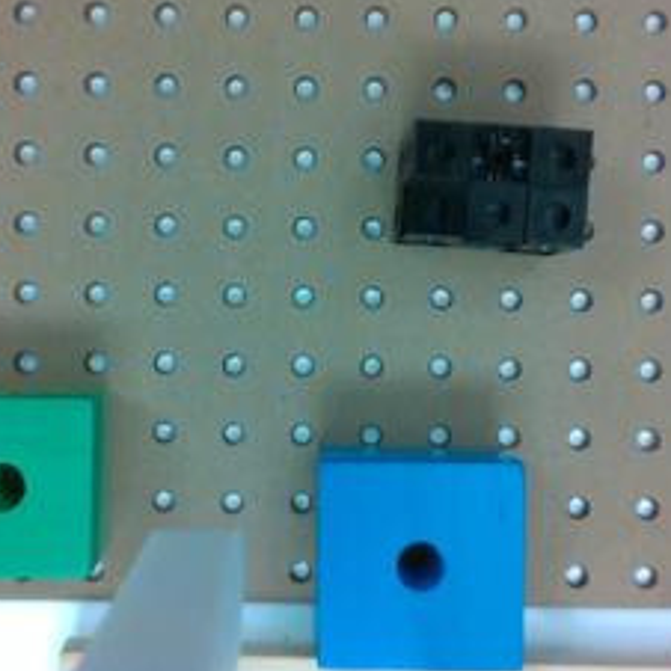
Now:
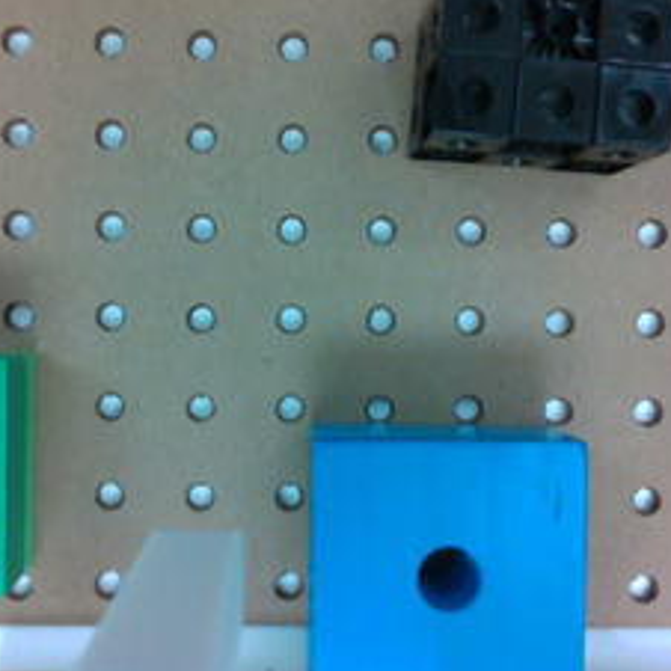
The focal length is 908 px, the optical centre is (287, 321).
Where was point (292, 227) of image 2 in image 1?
[303, 294]
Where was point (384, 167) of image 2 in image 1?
[374, 249]
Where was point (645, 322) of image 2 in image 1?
[576, 368]
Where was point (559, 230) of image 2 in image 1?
[509, 297]
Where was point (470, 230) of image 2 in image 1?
[441, 297]
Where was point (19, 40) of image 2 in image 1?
[97, 153]
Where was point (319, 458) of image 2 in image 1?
[323, 474]
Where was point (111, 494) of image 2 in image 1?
[164, 500]
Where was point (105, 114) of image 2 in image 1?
[162, 209]
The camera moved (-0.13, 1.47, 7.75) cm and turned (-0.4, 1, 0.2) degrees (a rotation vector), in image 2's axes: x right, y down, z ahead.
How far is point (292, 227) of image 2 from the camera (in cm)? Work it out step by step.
Match in image 1: (303, 294)
Lens distortion: small
With the camera's turn undone = (303, 294) rotated by (0.4, -1, -0.2) degrees = (287, 288)
Shift in y = 288 - 227 = 61 px
Pixels from centre = 288 - 321 = -33 px
Depth = (focal length × move down - pixels from centre × move ahead) / shift = (908 × 1.47 - (-33) × 7.75) / 61 = (1334.76 - (-255.75)) / 61 = 1590.51 / 61 = 26.1 cm
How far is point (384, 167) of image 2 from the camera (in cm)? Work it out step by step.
Match in image 1: (374, 249)
Lens distortion: small
With the camera's turn undone = (374, 249) rotated by (0.4, -1, -0.2) degrees = (358, 242)
Shift in y = 242 - 167 = 75 px
Pixels from centre = 242 - 321 = -79 px
Depth = (focal length × move down - pixels from centre × move ahead) / shift = (908 × 1.47 - (-79) × 7.75) / 75 = (1334.76 - (-612.25)) / 75 = 1947.01 / 75 = 26.0 cm
